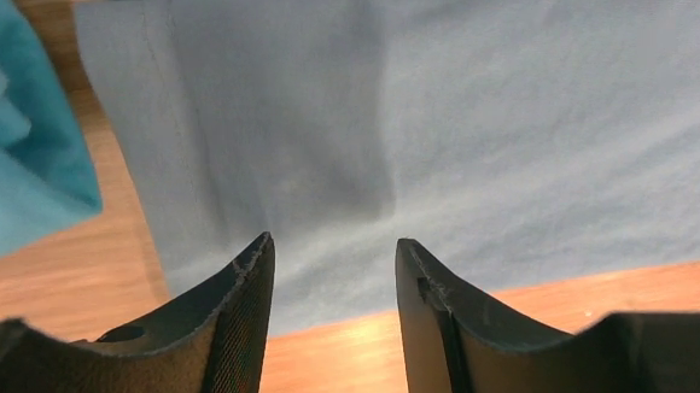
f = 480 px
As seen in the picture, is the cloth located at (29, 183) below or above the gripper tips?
Above.
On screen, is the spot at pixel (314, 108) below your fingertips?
No.
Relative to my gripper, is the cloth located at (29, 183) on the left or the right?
Left.
